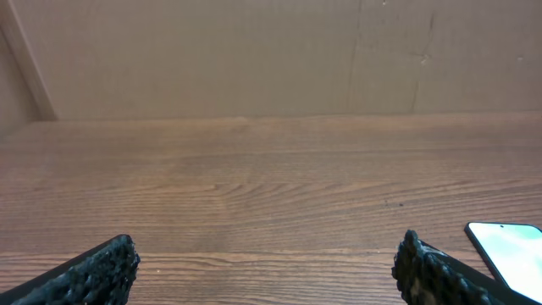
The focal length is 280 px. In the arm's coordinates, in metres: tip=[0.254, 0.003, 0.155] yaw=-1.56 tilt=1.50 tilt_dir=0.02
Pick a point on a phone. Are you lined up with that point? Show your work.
Phone: at (506, 242)
Going straight down, the gripper lands: below the picture
Gap right in the picture ≈ 0.249 m
Gap up in the picture ≈ 0.139 m
Picture right, in the arm's axes = (cos(yaw), sin(yaw)) = (cos(-1.56), sin(-1.56)) = (0.011, -1.000)
Picture up, in the arm's axes = (-sin(yaw), cos(yaw)) = (1.000, 0.011)
Move = gap right * picture right + gap up * picture up = 0.249 * (0.011, -1.000) + 0.139 * (1.000, 0.011) = (0.142, -0.247) m
Target = tip + move = (0.254, 0.003) + (0.142, -0.247) = (0.396, -0.244) m
Length of the move = sqrt(0.142^2 + (-0.247)^2) = 0.285 m
Lined up (within 0.02 m)? 0.285 >= 0.02, so no
